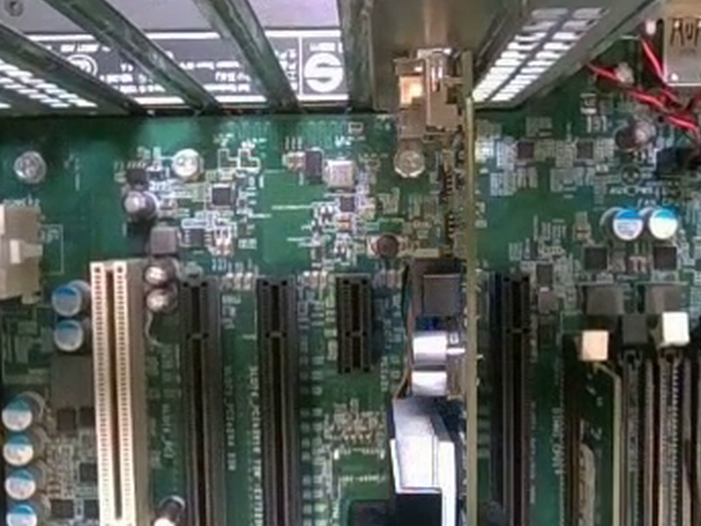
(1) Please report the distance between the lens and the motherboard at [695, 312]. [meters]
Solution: 0.212 meters
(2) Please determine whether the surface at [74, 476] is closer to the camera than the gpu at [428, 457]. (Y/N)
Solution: N
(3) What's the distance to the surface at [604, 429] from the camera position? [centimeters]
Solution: 21.1 centimeters
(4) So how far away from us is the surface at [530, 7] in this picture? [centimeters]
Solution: 11.5 centimeters
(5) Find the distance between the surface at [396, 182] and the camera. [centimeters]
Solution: 21.1 centimeters
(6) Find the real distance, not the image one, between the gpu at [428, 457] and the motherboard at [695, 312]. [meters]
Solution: 0.102 meters
